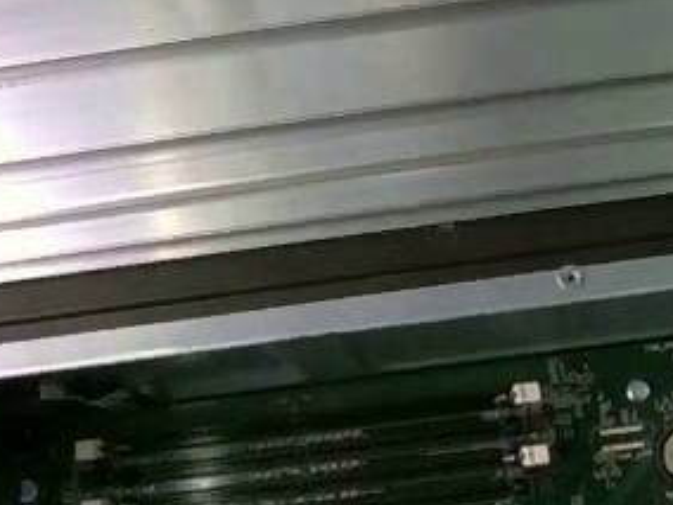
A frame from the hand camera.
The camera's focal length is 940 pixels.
The surface at column 496, row 328 — depth? A rough figure will do.
Approximately 0.27 metres.

Estimate depth: the surface at column 430, row 114. A rough figure will do.
Approximately 0.38 metres.

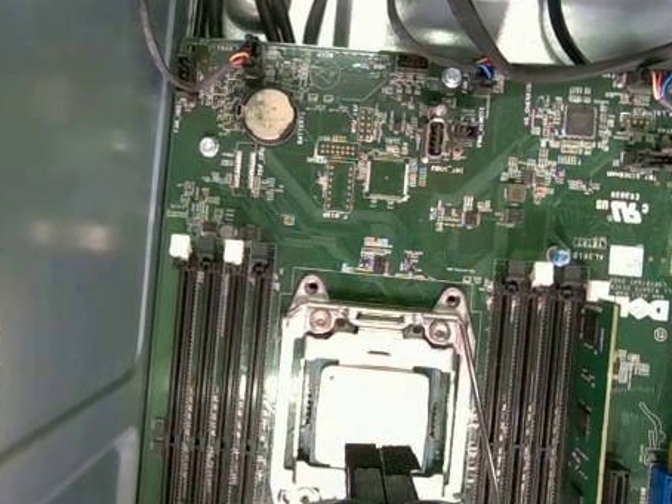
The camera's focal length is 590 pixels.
The cpu cover at pixel column 370, row 335 — depth? A rough figure will do.
Approximately 0.23 metres.

Estimate depth: the lever at pixel column 474, row 375. A rough figure will do.
Approximately 0.23 metres.

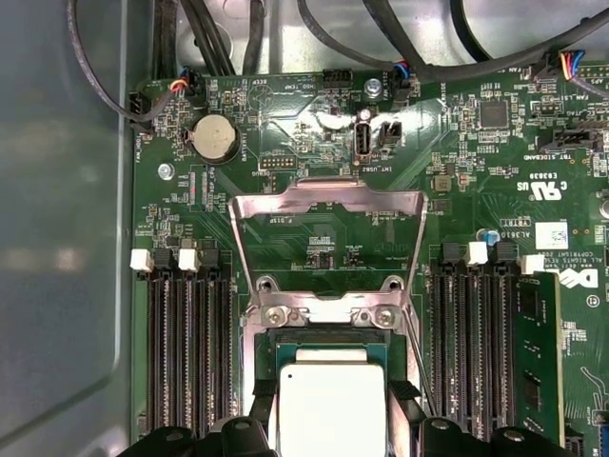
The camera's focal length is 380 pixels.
The surface at column 363, row 405 — depth? A rough figure will do.
Approximately 0.14 metres.

Estimate depth: the surface at column 344, row 51. A rough figure will do.
Approximately 0.17 metres.

